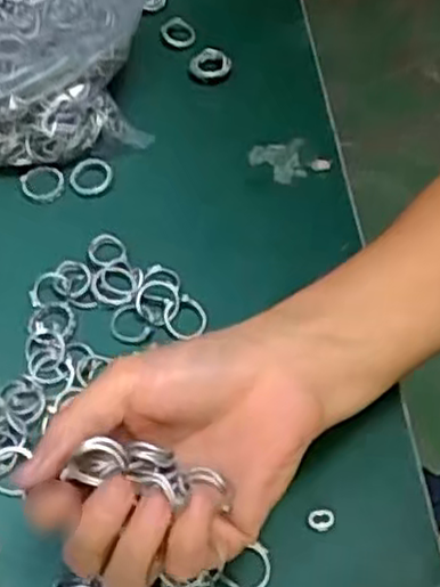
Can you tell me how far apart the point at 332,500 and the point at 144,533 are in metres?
0.117

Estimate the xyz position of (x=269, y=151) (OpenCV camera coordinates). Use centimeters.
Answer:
(2.9, -8.3, 47.8)

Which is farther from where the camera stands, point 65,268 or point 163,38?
point 163,38

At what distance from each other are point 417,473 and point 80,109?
268mm

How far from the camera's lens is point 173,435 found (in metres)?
0.310

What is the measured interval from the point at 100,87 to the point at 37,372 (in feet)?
0.583

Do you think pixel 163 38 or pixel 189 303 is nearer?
pixel 189 303

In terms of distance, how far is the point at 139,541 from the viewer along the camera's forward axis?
10.68 inches

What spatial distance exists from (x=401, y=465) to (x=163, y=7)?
0.347 metres

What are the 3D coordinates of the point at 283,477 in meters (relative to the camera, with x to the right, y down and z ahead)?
(0.024, 0.068, 0.301)

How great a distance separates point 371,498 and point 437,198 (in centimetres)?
13.9

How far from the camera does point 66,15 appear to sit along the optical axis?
0.457 m

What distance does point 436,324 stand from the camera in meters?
0.340

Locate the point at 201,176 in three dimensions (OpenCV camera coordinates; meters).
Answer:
(-0.011, -0.068, 0.475)

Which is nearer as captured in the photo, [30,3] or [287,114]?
[30,3]

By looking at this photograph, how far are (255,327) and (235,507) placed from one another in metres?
0.070

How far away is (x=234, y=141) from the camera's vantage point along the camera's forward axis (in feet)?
1.597

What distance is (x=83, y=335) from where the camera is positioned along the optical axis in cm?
40.8

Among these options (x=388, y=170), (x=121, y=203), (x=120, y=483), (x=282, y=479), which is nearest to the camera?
(x=120, y=483)

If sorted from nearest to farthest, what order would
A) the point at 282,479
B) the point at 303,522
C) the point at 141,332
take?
1. the point at 282,479
2. the point at 303,522
3. the point at 141,332

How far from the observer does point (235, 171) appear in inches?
18.73

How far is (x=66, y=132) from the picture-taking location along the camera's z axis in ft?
1.505

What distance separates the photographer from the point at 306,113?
0.492 metres
